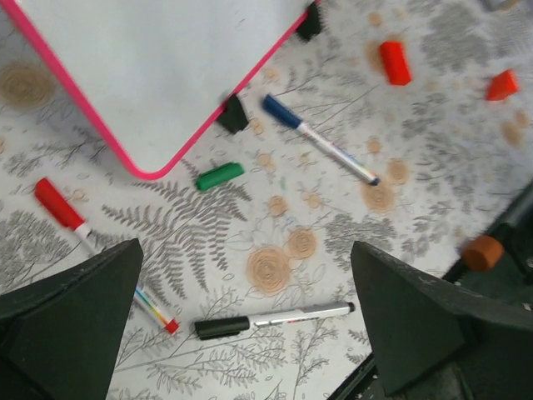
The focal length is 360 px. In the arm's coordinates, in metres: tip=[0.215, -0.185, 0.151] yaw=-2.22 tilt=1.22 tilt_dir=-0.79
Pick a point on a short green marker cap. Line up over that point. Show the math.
Short green marker cap: at (225, 172)
Where the gripper would land: (180, 282)
Gap right in the picture ≈ 0.029 m
Gap up in the picture ≈ 0.090 m
Picture right, in the arm's axes = (cos(yaw), sin(yaw)) = (cos(-2.22), sin(-2.22)) = (-0.605, -0.797)
Picture up, in the arm's axes = (-sin(yaw), cos(yaw)) = (0.797, -0.605)
Move = gap right · picture right + gap up · picture up = 0.029 · (-0.605, -0.797) + 0.090 · (0.797, -0.605) = (0.054, -0.078) m
New position = tip + move = (0.215, -0.185) + (0.054, -0.078) = (0.269, -0.263) m
Length of the move = √(0.054² + (-0.078)²) = 0.095 m
Lined up already (within 0.02 m)? 0.095 ≥ 0.02, so no
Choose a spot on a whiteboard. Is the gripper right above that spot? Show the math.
Whiteboard: at (148, 58)
Where the gripper would land: (180, 282)
Gap right in the picture ≈ -0.045 m
Gap up in the picture ≈ 0.132 m
Picture right, in the arm's axes = (cos(yaw), sin(yaw)) = (cos(-2.22), sin(-2.22)) = (-0.605, -0.797)
Picture up, in the arm's axes = (-sin(yaw), cos(yaw)) = (0.797, -0.605)
Move = gap right · picture right + gap up · picture up = -0.045 · (-0.605, -0.797) + 0.132 · (0.797, -0.605) = (0.132, -0.044) m
New position = tip + move = (0.215, -0.185) + (0.132, -0.044) = (0.347, -0.229) m
Length of the move = √(0.132² + (-0.044)²) = 0.139 m
Lined up (within 0.02 m)? 0.139 ≥ 0.02, so no
